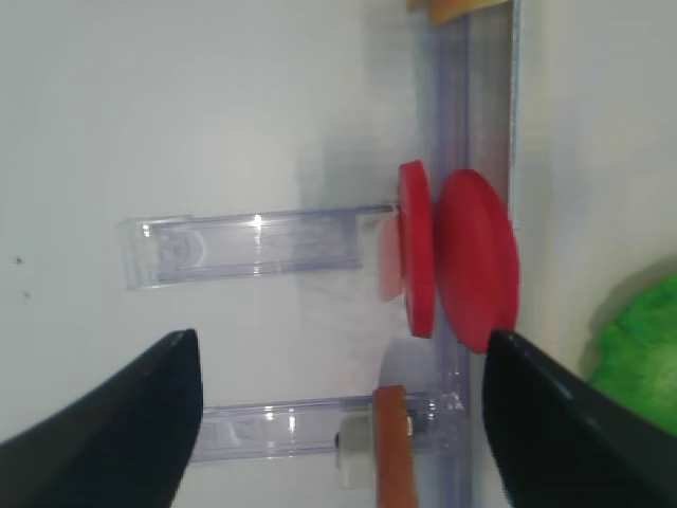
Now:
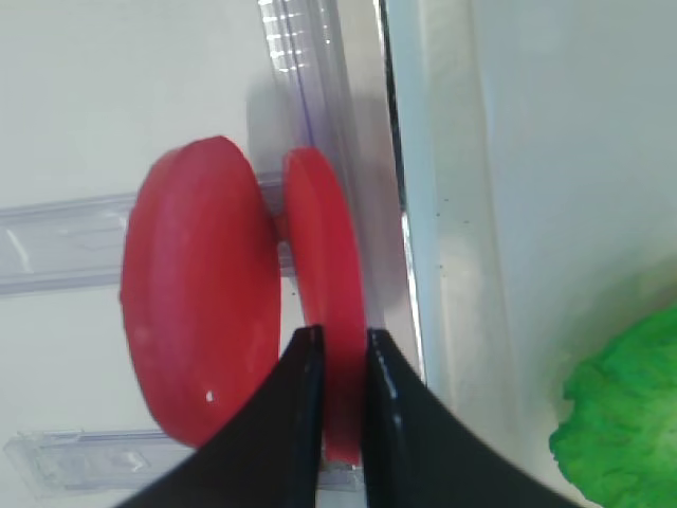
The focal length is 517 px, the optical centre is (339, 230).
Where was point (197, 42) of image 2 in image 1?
[382, 113]
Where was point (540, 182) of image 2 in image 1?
[576, 208]
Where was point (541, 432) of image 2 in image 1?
hidden
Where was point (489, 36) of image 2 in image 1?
[550, 121]
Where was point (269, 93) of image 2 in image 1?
[419, 145]
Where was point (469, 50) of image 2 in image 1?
[539, 128]
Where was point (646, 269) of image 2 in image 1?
[639, 268]
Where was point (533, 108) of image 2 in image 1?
[573, 163]
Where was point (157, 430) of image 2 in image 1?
[284, 397]
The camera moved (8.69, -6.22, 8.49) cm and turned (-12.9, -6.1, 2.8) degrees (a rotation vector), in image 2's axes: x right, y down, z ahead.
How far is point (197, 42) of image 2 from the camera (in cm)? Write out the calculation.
Match in image 1: (382, 113)
Lens distortion: small
Without the rotation = (382, 113) rotated by (12.9, 6.1, -2.8) degrees = (435, -25)
Disparity in x = 435 - 197 = 238 px
Pixels from centre = 435 - 339 = 96 px
Depth = (focal length * move right - pixels from centre * move ahead) / disparity = (517 * 8.69 - 96 * 8.49) / 238 = (4492.73 - 815.04) / 238 = 3677.69 / 238 = 15.5 cm
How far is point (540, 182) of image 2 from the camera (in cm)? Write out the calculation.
Match in image 1: (576, 208)
Lens distortion: small
Without the rotation = (576, 208) rotated by (12.9, 6.1, -2.8) degrees = (653, 69)
Disparity in x = 653 - 540 = 113 px
Pixels from centre = 653 - 339 = 314 px
Depth = (focal length * move right - pixels from centre * move ahead) / disparity = (517 * 8.69 - 314 * 8.49) / 113 = (4492.73 - 2665.86) / 113 = 1826.87 / 113 = 16.2 cm
